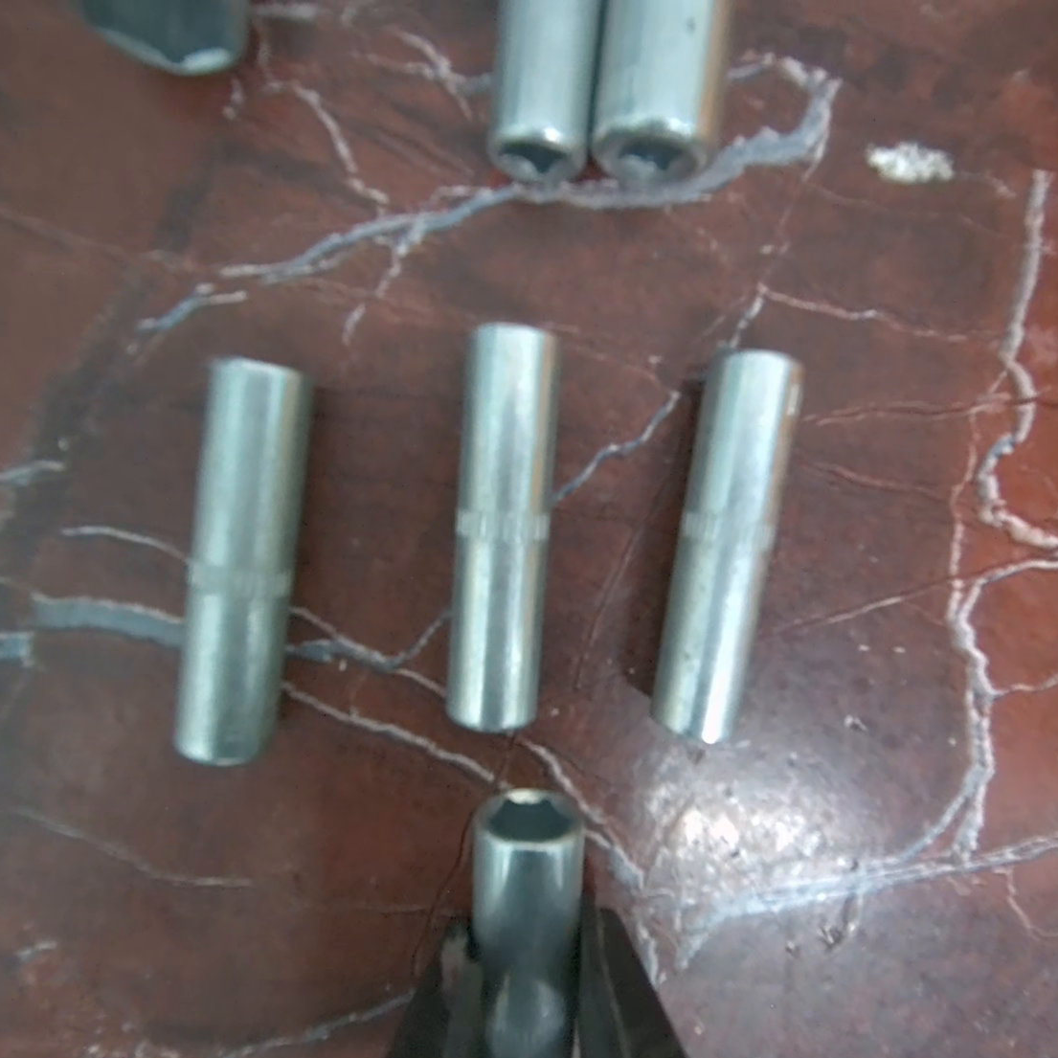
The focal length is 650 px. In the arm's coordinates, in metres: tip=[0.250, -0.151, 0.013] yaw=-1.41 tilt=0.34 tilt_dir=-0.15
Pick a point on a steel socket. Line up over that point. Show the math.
Steel socket: pixel (524, 865)
Going straight down, the gripper lands at: (531, 936)
Offset right in the picture ≈ -0.002 m
Offset up in the picture ≈ 0.018 m
Picture right, in the arm's axes = (cos(yaw), sin(yaw)) = (cos(-1.41), sin(-1.41)) = (0.160, -0.987)
Picture up, in the arm's axes = (-sin(yaw), cos(yaw)) = (0.987, 0.160)
Move = offset right × picture right + offset up × picture up = -0.002 × (0.160, -0.987) + 0.018 × (0.987, 0.160) = (0.017, 0.005) m
Goal = tip + move = (0.250, -0.151) + (0.017, 0.005) = (0.267, -0.146) m
Length of the move = √(0.017² + 0.005²) = 0.018 m
Lined up before moving (within 0.02 m)? 0.018 < 0.02, so yes
